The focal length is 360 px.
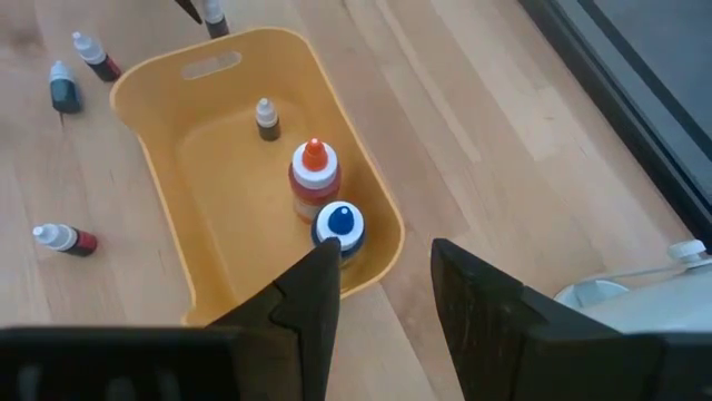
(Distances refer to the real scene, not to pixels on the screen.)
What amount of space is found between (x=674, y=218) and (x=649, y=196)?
2.9 cm

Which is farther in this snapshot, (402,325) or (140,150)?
(140,150)

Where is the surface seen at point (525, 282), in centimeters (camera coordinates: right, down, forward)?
(14.4, 6.9, 30.8)

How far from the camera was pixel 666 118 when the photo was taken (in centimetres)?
36.3

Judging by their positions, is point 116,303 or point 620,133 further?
point 620,133

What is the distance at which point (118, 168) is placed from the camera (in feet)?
1.004

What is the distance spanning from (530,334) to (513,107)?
349mm

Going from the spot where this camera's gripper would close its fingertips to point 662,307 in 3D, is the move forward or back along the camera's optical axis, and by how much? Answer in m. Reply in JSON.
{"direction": "forward", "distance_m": 0.079}

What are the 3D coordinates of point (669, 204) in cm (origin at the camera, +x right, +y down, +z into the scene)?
(30.0, 0.3, 34.5)

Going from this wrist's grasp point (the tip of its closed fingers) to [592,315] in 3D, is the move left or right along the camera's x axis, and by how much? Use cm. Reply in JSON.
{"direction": "right", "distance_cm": 12.5}

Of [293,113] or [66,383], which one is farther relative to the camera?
[293,113]

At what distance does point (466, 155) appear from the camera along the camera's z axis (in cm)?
34.2

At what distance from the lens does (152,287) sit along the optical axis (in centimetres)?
27.9

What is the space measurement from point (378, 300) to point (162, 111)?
0.227 meters

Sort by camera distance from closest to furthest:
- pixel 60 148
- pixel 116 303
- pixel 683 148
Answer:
pixel 116 303
pixel 60 148
pixel 683 148

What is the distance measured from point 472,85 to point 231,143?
24.2 cm

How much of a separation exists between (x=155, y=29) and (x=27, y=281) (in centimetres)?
24.9

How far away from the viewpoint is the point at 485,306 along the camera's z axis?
76mm

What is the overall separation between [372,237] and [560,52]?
0.309 metres

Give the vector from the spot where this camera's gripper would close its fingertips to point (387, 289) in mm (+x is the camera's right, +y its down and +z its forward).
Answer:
(15, 52, 186)

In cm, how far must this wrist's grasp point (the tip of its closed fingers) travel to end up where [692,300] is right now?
18.1

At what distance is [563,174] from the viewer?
34.5 cm

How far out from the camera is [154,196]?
30.1 cm

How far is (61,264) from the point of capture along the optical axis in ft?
0.911

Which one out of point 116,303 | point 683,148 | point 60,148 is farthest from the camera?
point 683,148

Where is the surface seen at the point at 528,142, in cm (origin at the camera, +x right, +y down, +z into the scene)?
(16.8, -5.8, 35.3)

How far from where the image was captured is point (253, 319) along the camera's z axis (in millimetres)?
60
